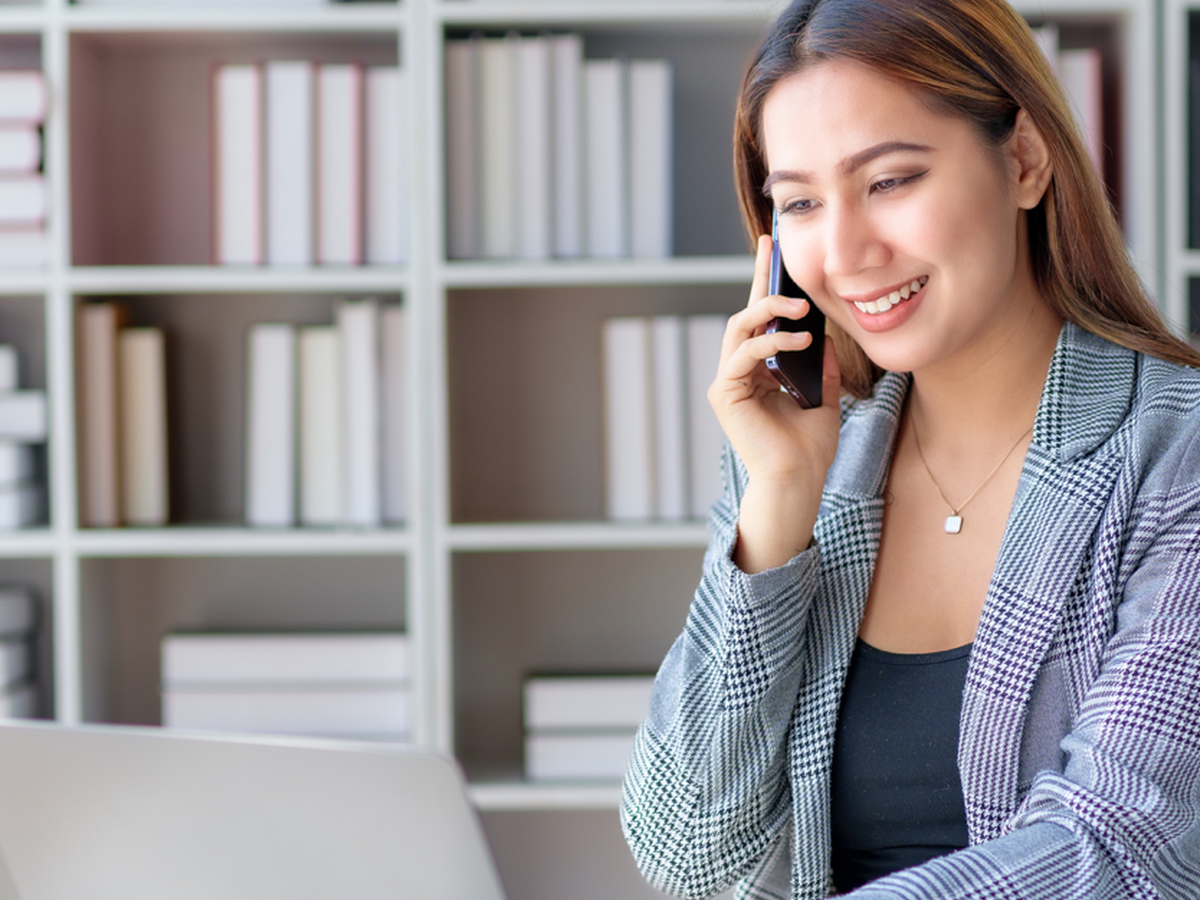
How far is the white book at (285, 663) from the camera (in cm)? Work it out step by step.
Opposite edges: (163, 660), (409, 657)
Physical size ≈ 35.1 cm
Size in pixels = √((409 - 163)² + (660 - 657)²) = 246 px
Focal length ≈ 1590 px
Distance from the camera = focal length · physical size / size in pixels = 1590 · 35.1 / 246 = 226.9 cm
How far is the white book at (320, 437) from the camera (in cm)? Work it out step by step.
Opposite edges: (319, 326), (322, 525)
Physical size ≈ 28.4 cm
Size in pixels = √((322 - 319)² + (525 - 326)²) = 199 px
Distance from the camera = focal length · physical size / size in pixels = 1590 · 28.4 / 199 = 226.9 cm
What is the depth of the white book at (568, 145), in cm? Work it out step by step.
Opposite edges: (568, 35), (566, 257)
Physical size ≈ 31.1 cm
Size in pixels = √((568 - 566)² + (257 - 35)²) = 222 px
Distance from the camera = focal length · physical size / size in pixels = 1590 · 31.1 / 222 = 222.7 cm
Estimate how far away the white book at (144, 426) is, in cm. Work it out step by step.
Opposite edges: (141, 328), (146, 525)
Physical size ≈ 28.4 cm
Size in pixels = √((146 - 141)² + (525 - 328)²) = 197 px
Distance from the camera = focal length · physical size / size in pixels = 1590 · 28.4 / 197 = 229.2 cm
